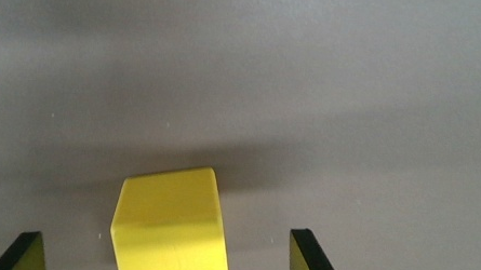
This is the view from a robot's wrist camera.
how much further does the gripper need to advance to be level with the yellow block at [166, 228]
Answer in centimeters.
1.8 cm
